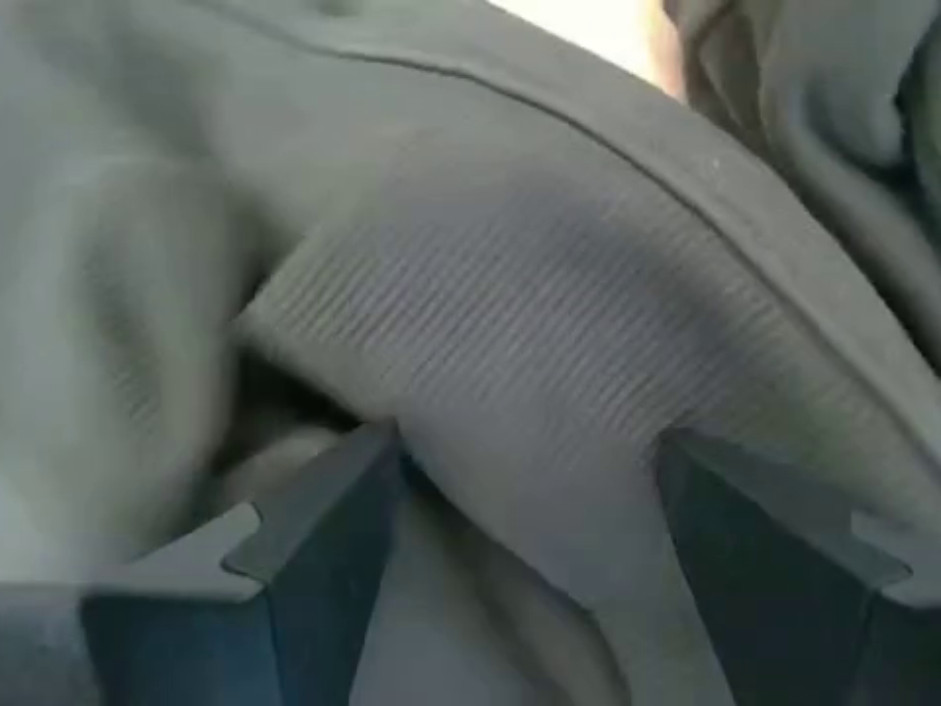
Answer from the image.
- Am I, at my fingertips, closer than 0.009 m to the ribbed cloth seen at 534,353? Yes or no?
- No.
